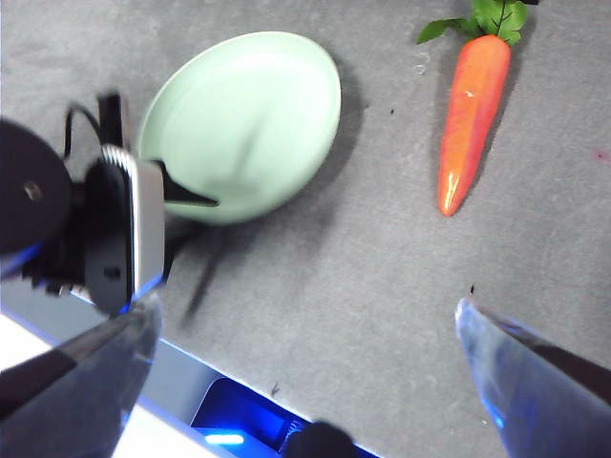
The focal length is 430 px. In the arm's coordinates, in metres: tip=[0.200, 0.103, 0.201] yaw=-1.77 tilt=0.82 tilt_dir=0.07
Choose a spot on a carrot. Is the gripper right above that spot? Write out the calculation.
Carrot: pixel (474, 115)
Spot straight below the gripper: (383, 371)
Error right in the image ≈ 0.079 m
Error up in the image ≈ 0.173 m
Image right, in the arm's axes = (cos(yaw), sin(yaw)) = (cos(-1.77), sin(-1.77)) = (-0.198, -0.980)
Image up, in the arm's axes = (-sin(yaw), cos(yaw)) = (0.980, -0.198)
Move = error right × image right + error up × image up = 0.079 × (-0.198, -0.980) + 0.173 × (0.980, -0.198) = (0.154, -0.112) m
Target = tip + move = (0.200, 0.103) + (0.154, -0.112) = (0.354, -0.009) m
Distance to move = √(0.154² + (-0.112)²) = 0.190 m
Lined up (within 0.02 m)? 0.190 ≥ 0.02, so no
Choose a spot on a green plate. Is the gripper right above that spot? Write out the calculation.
Green plate: pixel (247, 115)
Spot straight below the gripper: (383, 371)
Error right in the image ≈ -0.116 m
Error up in the image ≈ 0.236 m
Image right, in the arm's axes = (cos(yaw), sin(yaw)) = (cos(-1.77), sin(-1.77)) = (-0.198, -0.980)
Image up, in the arm's axes = (-sin(yaw), cos(yaw)) = (0.980, -0.198)
Move = error right × image right + error up × image up = -0.116 × (-0.198, -0.980) + 0.236 × (0.980, -0.198) = (0.254, 0.067) m
Target = tip + move = (0.200, 0.103) + (0.254, 0.067) = (0.454, 0.170) m
Distance to move = √(0.254² + 0.067²) = 0.263 m
Lined up (within 0.02 m)? 0.263 ≥ 0.02, so no
